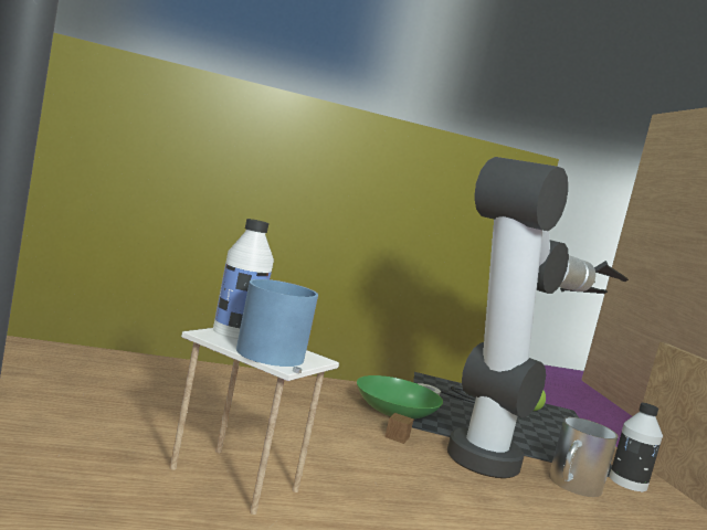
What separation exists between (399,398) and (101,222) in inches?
31.33

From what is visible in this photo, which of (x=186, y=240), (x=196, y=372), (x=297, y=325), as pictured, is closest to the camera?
(x=297, y=325)

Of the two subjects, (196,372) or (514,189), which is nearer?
(514,189)

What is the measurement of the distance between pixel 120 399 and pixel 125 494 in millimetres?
299

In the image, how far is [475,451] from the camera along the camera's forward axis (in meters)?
1.075

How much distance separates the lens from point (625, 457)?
1.153 meters

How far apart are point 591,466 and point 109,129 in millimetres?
1213

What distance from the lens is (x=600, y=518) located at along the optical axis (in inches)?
39.62

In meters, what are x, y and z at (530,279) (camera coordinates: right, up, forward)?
(0.272, -0.023, 1.017)

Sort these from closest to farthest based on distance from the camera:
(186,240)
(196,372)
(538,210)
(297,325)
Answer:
(297,325)
(538,210)
(196,372)
(186,240)

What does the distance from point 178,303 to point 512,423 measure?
2.877 feet

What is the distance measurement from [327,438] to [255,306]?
1.262ft

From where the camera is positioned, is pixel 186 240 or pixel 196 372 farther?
pixel 186 240

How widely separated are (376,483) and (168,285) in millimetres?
841

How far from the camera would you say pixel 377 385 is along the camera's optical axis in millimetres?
1345

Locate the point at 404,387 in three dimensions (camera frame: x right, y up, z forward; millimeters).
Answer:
(106, -251, 1359)

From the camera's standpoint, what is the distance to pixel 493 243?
1.028 meters

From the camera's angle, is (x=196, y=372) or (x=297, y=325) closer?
(x=297, y=325)

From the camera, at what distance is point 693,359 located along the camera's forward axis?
150.9 cm

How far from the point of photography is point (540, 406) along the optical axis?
1.469 metres

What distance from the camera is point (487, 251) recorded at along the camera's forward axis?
1.786 m

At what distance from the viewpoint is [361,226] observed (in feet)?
5.541

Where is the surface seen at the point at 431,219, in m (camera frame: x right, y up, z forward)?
(0.204, 0.120, 1.731)
